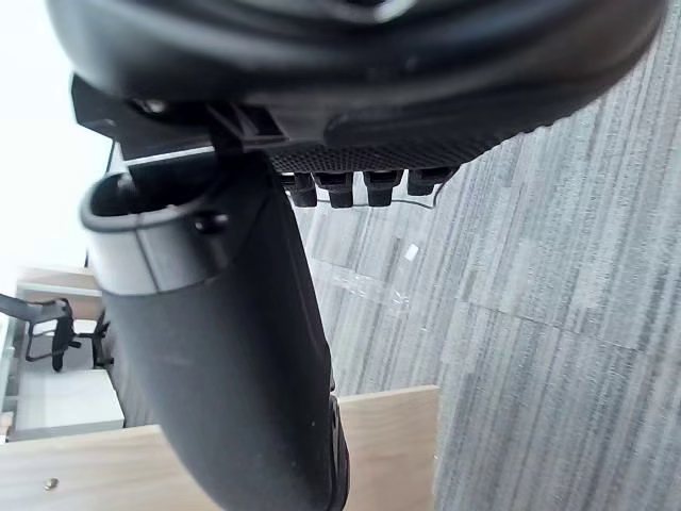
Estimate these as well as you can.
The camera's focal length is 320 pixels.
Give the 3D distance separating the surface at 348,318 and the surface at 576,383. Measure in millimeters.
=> 529 millimeters
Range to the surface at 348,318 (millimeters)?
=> 893 millimeters
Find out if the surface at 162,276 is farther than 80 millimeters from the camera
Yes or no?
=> no
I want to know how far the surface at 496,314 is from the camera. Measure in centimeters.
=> 61.2 centimeters
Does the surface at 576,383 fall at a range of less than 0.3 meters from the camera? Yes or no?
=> no
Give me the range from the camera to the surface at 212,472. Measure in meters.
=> 0.060 meters
